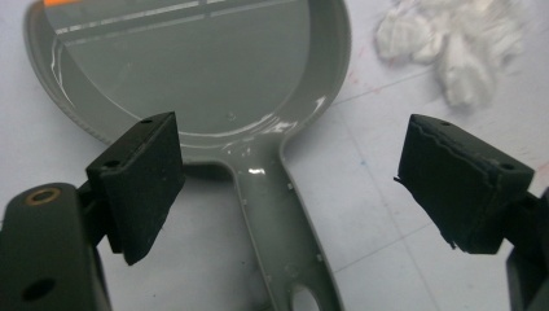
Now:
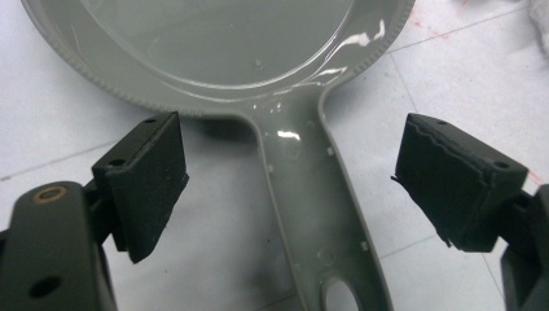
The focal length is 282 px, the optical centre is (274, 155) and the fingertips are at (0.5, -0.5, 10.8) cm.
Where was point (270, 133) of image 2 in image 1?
[242, 172]
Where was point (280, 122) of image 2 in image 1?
[250, 163]
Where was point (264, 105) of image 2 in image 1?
[237, 150]
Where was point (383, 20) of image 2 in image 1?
[330, 77]
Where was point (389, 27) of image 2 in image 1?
[334, 83]
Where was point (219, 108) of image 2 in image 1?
[198, 153]
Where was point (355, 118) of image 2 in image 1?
[310, 157]
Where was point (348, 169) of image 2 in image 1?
[305, 199]
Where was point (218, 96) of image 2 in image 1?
[197, 143]
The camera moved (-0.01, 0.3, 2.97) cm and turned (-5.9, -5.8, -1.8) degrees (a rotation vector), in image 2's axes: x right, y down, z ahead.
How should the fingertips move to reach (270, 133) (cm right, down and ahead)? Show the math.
Match in image 1: (242, 172)
Lens distortion: small
Corrected for the turn = (242, 172) rotated by (5.9, 5.8, 1.8) degrees = (271, 142)
Parallax in y = 142 - 133 = 9 px, too small to triangulate
Depth ≈ 10.1 cm
Right of the camera = (x - centre x) · depth / focal length = (270 - 274) · 10.1 / 282 = -0.1 cm
Down from the camera = (y - centre y) · depth / focal length = (133 - 155) · 10.1 / 282 = -0.8 cm
From the fingertips = (right, down, depth) - fingertips = (-0.1, -0.8, 10.1) - (0.5, -0.5, 10.8) = (-0.6, -0.3, -0.7) cm
Is that point where the fingertips would close? yes
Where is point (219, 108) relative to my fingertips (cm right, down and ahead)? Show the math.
Match in image 1: (198, 153)
Lens distortion: small, but the parallax is too slight for a reliable depth
Depth ≈ 11.1 cm
Right of the camera = (x - centre x) · depth / focal length = (219 - 274) · 11.1 / 282 = -2.2 cm
Down from the camera = (y - centre y) · depth / focal length = (108 - 155) · 11.1 / 282 = -1.8 cm
From the fingertips = (right, down, depth) - fingertips = (-2.2, -1.8, 11.1) - (0.5, -0.5, 10.8) = (-2.7, -1.3, 0.3) cm
Is that point where the fingertips would close? maybe
